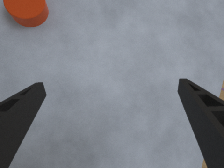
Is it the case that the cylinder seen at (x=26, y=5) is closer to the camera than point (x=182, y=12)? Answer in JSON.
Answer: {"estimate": true}
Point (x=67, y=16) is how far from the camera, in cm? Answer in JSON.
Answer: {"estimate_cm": 22.6}
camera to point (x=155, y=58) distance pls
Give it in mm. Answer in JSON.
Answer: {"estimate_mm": 240}
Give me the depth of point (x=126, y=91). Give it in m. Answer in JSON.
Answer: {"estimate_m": 0.228}
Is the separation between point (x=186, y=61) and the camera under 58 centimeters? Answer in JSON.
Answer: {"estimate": true}
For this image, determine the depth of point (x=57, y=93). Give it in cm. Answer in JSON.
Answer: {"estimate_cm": 21.3}
